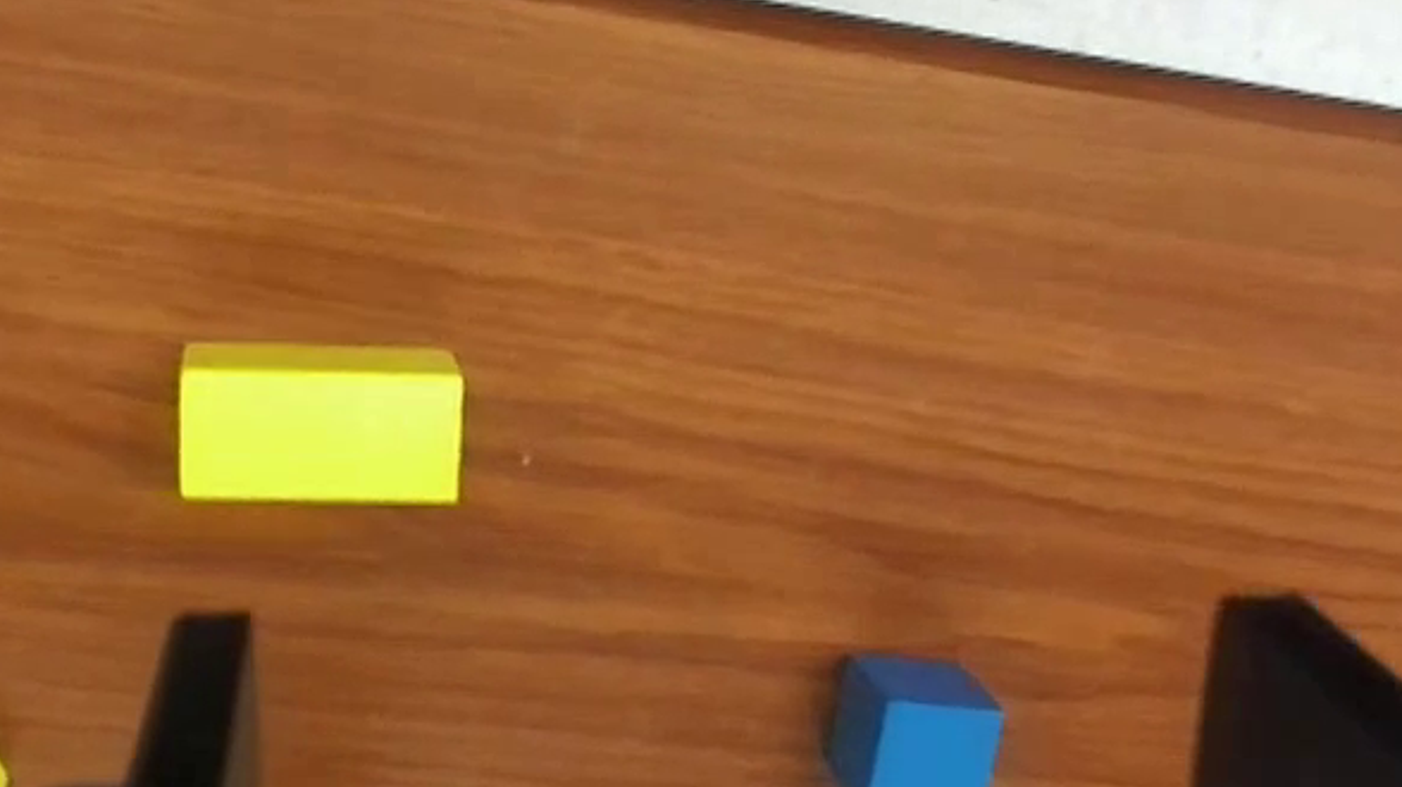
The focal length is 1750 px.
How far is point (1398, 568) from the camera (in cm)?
43.3
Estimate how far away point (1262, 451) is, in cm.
42.3
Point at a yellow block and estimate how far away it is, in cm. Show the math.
Location: (308, 420)
Edges: (180, 423), (461, 423)
Size in pixels = 461 − 180 = 281 px
Real size ≈ 5.6 cm
Distance from the camera = focal length × real size ÷ size in pixels = 1750 × 5.6 ÷ 281 = 34.9 cm
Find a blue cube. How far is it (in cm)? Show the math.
Location: (912, 742)
Edges: (829, 729), (995, 752)
Size in pixels = √((995 − 829)² + (752 − 729)²) = 168 px
Real size ≈ 3.9 cm
Distance from the camera = focal length × real size ÷ size in pixels = 1750 × 3.9 ÷ 168 = 40.6 cm
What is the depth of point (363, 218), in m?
0.393
